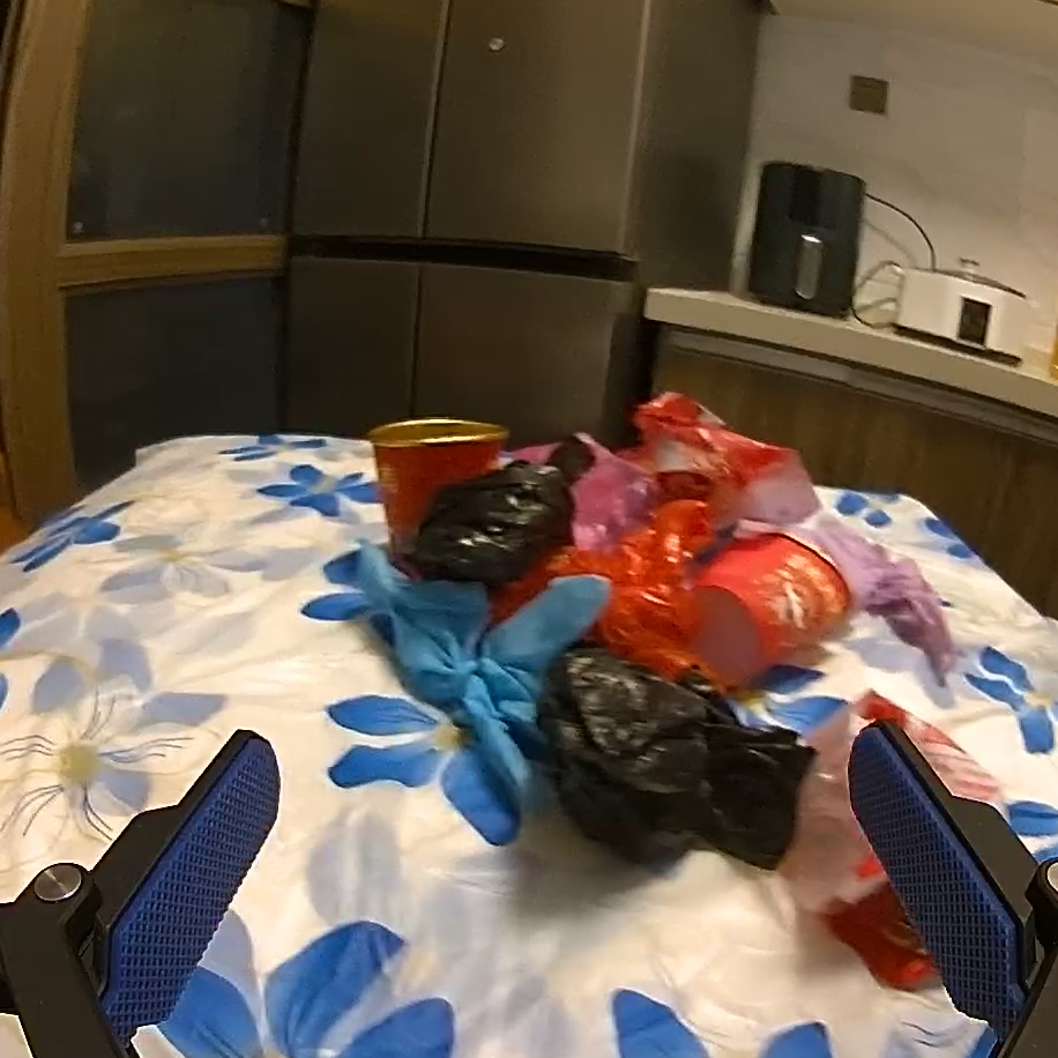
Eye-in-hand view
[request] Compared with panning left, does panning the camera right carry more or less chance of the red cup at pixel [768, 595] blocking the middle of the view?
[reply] More
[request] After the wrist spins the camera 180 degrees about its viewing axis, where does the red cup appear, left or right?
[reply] Left
